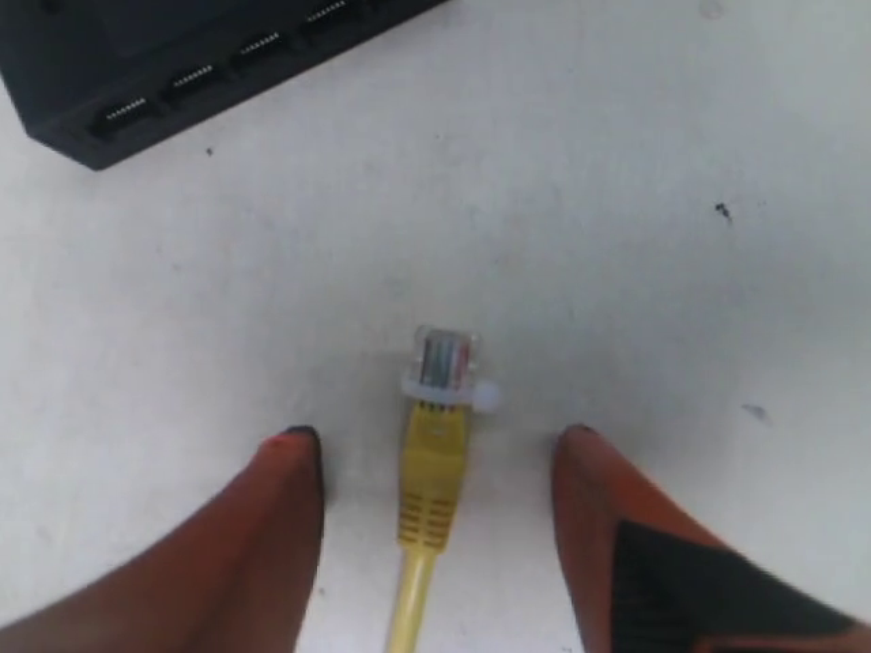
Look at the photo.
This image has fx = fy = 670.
Input: Tell the distance of the fingers tips to the black network box at 106,78.
Output: 89 mm
